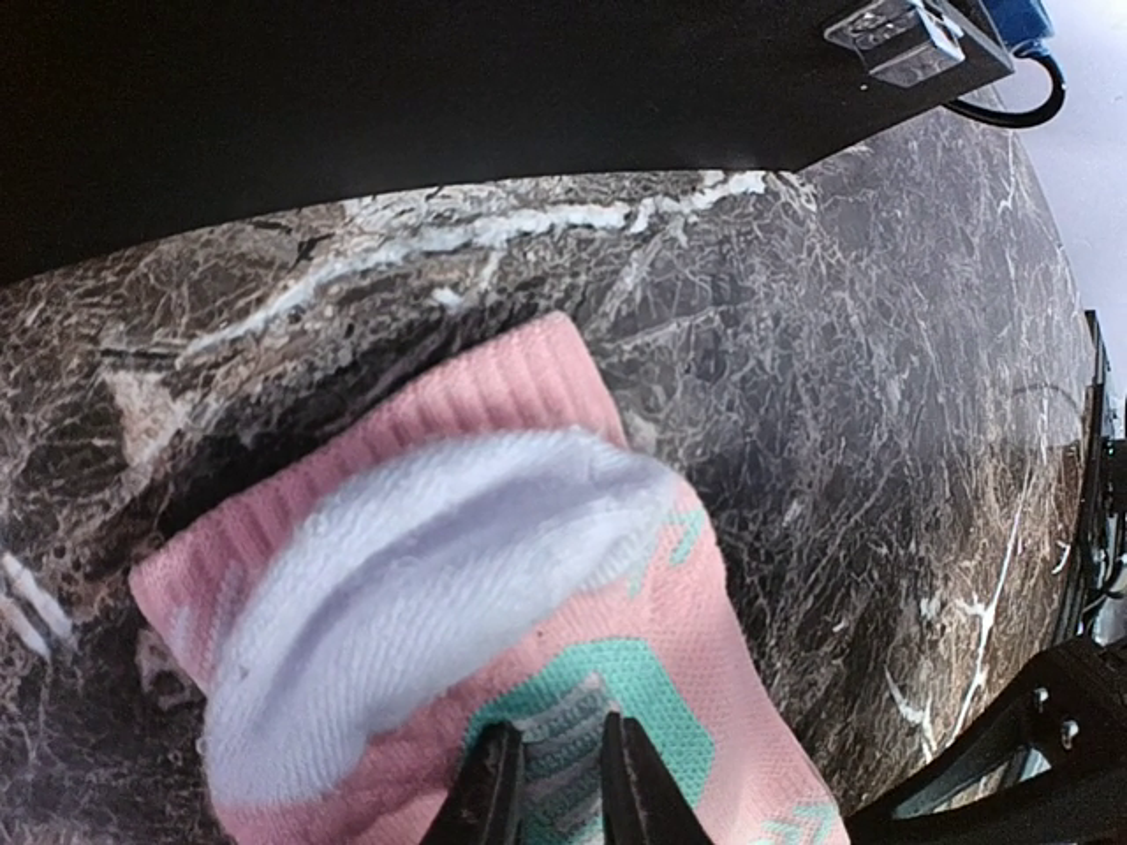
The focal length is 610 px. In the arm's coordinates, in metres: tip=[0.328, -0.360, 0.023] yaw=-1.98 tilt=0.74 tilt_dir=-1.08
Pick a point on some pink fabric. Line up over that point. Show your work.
Pink fabric: at (530, 379)
Going straight down, the gripper lands at: (561, 740)
Offset right in the image ≈ -0.001 m
Offset up in the image ≈ 0.061 m
Image right, in the arm's axes = (cos(yaw), sin(yaw)) = (cos(-1.98), sin(-1.98)) = (-0.398, -0.917)
Image up, in the arm's axes = (-sin(yaw), cos(yaw)) = (0.917, -0.398)
Move = offset right · image right + offset up · image up = -0.001 · (-0.398, -0.917) + 0.061 · (0.917, -0.398) = (0.056, -0.023) m
Target = tip + move = (0.328, -0.360) + (0.056, -0.023) = (0.384, -0.383) m
Length of the move = √(0.056² + (-0.023)²) = 0.061 m
Lined up before the move (within 0.02 m)? 0.061 ≥ 0.02, so no
